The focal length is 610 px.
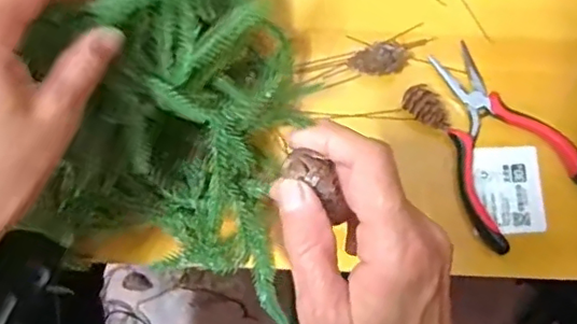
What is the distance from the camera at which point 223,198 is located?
37.3 cm

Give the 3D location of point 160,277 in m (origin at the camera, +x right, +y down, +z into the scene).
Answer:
(-0.185, 0.168, 0.903)

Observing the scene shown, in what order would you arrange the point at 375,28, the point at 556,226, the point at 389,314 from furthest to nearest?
the point at 375,28 > the point at 556,226 > the point at 389,314

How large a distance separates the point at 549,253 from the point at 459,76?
13.6 centimetres

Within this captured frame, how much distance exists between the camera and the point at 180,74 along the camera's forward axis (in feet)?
1.126

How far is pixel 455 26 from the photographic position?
436 millimetres

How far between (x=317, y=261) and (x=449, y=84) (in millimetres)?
223

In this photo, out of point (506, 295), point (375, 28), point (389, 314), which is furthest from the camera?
point (506, 295)

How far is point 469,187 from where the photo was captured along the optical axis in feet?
1.320

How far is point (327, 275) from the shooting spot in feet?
0.814

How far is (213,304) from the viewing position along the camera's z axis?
0.888 metres

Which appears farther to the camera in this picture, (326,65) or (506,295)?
(506,295)

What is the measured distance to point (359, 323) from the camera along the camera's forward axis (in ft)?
0.788

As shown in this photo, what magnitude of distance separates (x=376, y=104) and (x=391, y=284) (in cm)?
20.6

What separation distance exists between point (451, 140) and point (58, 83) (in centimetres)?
25.1

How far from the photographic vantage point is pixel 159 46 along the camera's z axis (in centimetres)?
34.1

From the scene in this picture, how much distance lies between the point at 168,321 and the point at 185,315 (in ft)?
0.084

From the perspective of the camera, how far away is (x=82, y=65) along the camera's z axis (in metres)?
0.288

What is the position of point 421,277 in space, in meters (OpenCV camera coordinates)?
(0.054, 0.047, 0.243)

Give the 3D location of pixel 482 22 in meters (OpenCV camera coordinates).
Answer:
(0.140, -0.101, 0.435)

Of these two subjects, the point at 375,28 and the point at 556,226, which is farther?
the point at 375,28

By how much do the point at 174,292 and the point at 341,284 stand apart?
685mm

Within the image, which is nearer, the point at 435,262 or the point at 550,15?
the point at 435,262
